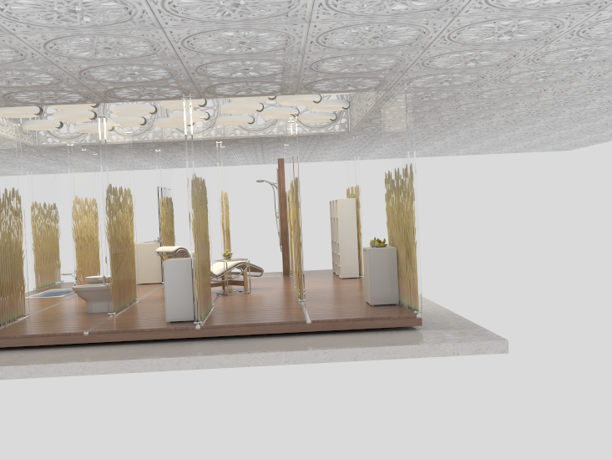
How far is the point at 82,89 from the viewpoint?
8.71m

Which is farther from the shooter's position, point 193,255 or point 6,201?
point 6,201

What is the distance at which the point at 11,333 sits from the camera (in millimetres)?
8399

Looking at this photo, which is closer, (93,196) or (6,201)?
(6,201)

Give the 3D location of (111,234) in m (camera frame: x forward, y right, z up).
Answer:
(9.59, -2.53, -0.06)

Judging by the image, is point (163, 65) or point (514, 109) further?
point (514, 109)

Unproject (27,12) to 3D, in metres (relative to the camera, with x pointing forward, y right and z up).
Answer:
(5.50, -2.09, 1.63)

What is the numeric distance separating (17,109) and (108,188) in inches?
115

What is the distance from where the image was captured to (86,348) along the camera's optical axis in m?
8.13

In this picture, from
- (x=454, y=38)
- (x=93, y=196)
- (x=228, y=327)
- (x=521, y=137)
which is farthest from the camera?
(x=521, y=137)

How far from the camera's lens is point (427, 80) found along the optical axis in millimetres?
9281

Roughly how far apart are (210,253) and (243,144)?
626cm

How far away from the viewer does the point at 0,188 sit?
9.11 metres

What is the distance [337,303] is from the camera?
9.90 metres

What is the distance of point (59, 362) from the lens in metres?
7.34

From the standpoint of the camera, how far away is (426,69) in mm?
8645

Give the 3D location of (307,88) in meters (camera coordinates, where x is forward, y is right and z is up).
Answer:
(9.37, 0.02, 1.79)

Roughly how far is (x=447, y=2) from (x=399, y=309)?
413cm

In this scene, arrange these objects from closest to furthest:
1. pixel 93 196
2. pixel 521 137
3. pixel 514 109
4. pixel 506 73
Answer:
pixel 506 73 → pixel 514 109 → pixel 93 196 → pixel 521 137

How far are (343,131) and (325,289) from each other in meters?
4.17

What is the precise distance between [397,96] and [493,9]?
277 cm

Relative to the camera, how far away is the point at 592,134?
17452mm

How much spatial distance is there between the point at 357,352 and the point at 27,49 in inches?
167
